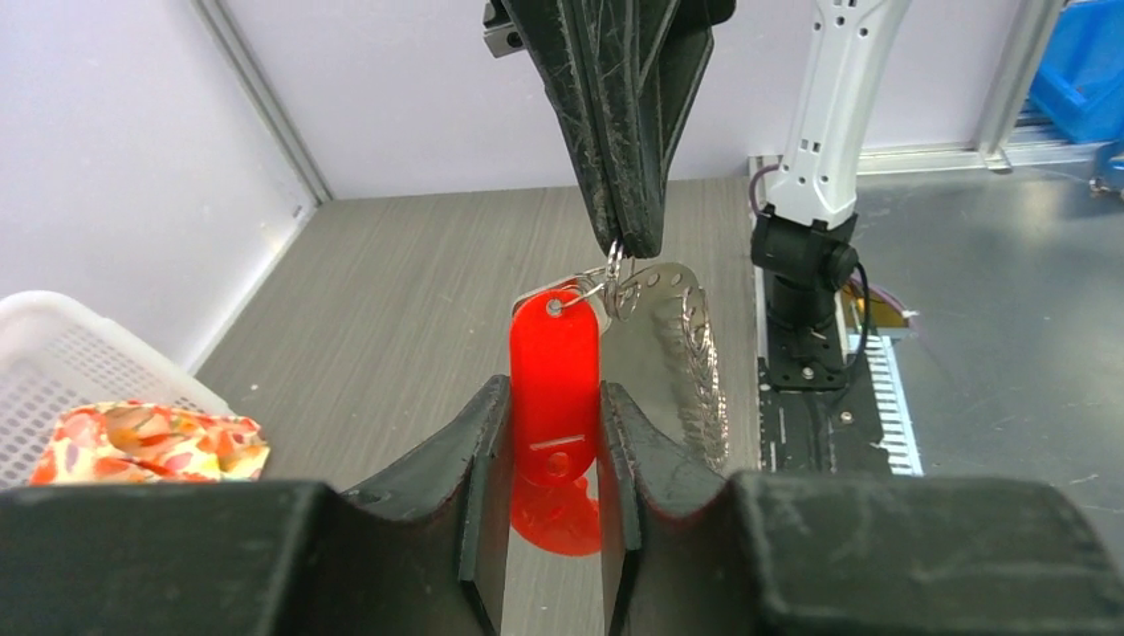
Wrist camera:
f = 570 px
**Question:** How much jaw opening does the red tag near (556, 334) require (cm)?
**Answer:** Roughly 2.0 cm.

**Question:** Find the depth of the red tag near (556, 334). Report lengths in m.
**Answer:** Roughly 0.131 m from the viewpoint.

